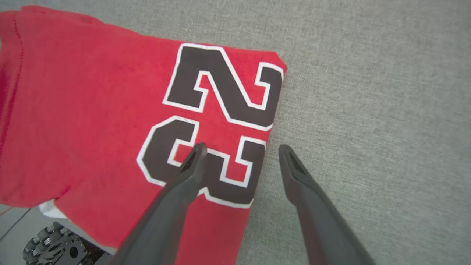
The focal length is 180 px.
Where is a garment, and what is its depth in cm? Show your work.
Location: (118, 95)
Endpoints: (103, 244), (144, 36)
Size in pixels = sqrt((144 - 103)^2 + (244 - 36)^2) = 212 px
Actual size ≈ 15.1 cm
Depth = focal length * actual size / size in pixels = 180 * 15.1 / 212 = 12.8 cm
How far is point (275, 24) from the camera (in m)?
0.125
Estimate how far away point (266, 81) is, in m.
0.109
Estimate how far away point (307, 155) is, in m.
0.118
